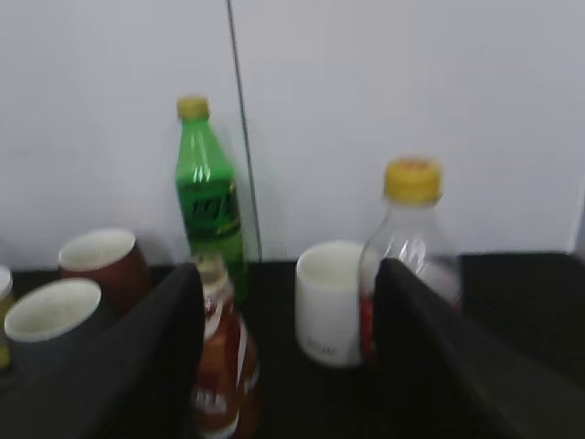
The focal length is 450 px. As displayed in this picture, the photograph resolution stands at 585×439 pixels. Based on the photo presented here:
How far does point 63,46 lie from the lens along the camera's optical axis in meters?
0.456

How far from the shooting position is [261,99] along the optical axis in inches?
18.79

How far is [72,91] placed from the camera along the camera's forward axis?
0.479 metres

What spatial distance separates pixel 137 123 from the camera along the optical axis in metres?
0.493

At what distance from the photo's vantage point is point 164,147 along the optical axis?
1.662 ft

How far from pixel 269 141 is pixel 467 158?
0.734 feet

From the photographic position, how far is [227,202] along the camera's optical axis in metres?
0.438

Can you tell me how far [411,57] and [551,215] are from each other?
259mm

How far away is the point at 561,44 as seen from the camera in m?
0.445

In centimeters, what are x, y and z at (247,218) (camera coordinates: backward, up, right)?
(-54.8, -1.9, -5.8)

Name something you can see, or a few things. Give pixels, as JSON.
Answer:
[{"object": "coffee", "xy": [224, 367]}]

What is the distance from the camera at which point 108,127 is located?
19.60 inches

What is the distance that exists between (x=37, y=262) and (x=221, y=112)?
33.5cm

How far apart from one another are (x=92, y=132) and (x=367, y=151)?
0.307m

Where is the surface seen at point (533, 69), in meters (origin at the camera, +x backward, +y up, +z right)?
(-0.458, 0.135, 0.242)
